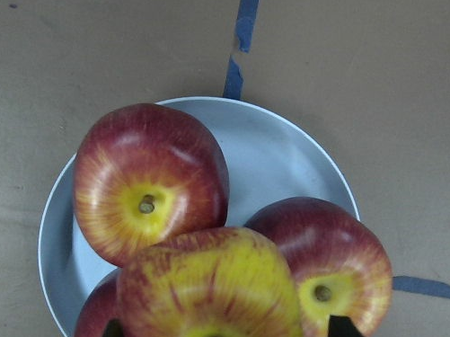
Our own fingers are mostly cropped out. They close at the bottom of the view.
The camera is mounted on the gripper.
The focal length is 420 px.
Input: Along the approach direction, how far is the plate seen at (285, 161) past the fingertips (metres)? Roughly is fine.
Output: 0.09 m.
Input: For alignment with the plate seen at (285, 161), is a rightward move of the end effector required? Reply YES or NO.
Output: YES.
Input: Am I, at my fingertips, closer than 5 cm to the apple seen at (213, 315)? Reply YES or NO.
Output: YES.
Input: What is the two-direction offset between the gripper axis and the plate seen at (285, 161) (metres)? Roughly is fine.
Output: Right 0.04 m, up 0.06 m.
